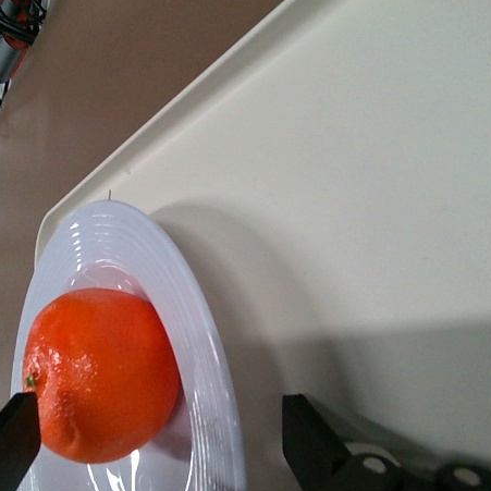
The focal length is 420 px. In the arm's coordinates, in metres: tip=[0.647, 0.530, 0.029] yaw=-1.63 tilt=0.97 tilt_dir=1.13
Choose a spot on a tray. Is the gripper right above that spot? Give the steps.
Tray: at (385, 199)
Spot straight below the gripper: (165, 396)
Offset right in the picture ≈ 0.081 m
Offset up in the picture ≈ 0.064 m
Picture right, in the arm's axes = (cos(yaw), sin(yaw)) = (cos(-1.63), sin(-1.63)) = (-0.059, -0.998)
Picture up, in the arm's axes = (-sin(yaw), cos(yaw)) = (0.998, -0.059)
Move = offset right * picture right + offset up * picture up = 0.081 * (-0.059, -0.998) + 0.064 * (0.998, -0.059) = (0.059, -0.085) m
Goal = tip + move = (0.647, 0.530) + (0.059, -0.085) = (0.706, 0.445) m
Length of the move = sqrt(0.059^2 + (-0.085)^2) = 0.103 m
Lined up (within 0.02 m)? 0.103 >= 0.02, so no
